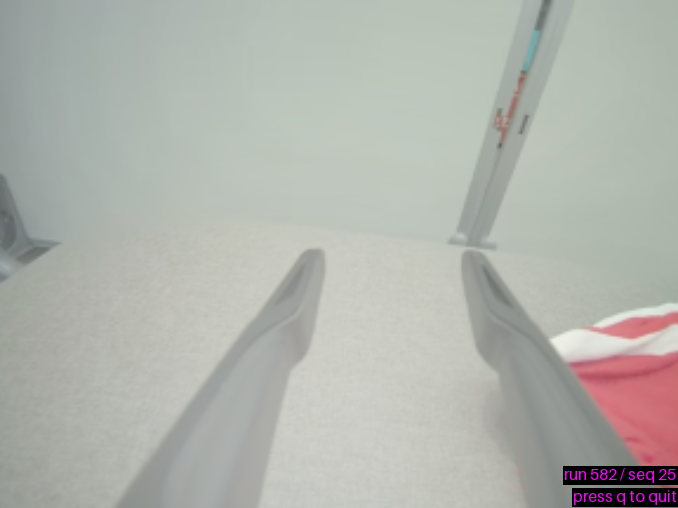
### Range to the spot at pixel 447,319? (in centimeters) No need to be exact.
29

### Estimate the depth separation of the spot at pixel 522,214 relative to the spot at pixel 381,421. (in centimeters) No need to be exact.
47

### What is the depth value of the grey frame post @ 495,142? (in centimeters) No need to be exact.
61

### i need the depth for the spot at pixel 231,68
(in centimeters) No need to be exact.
61

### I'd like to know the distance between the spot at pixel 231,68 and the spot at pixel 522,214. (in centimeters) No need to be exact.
62

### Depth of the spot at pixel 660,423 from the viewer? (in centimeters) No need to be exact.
22

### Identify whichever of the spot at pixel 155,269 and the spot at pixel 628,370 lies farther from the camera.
spot at pixel 155,269

